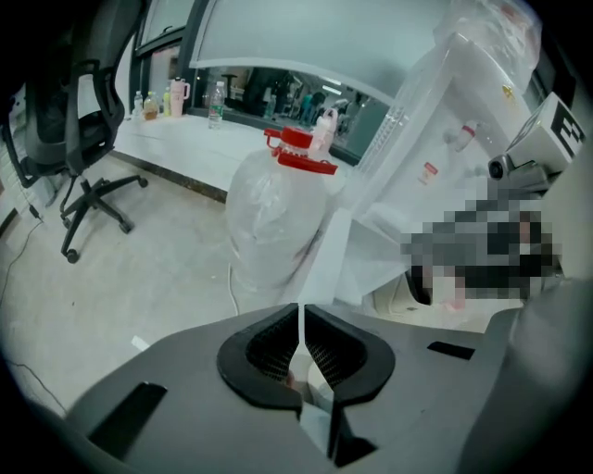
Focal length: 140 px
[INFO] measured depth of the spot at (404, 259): 15.4 in.
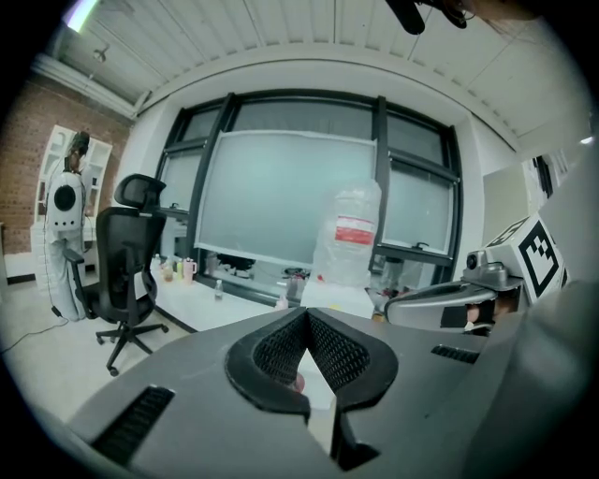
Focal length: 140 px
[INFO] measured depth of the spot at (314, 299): 21.2 in.
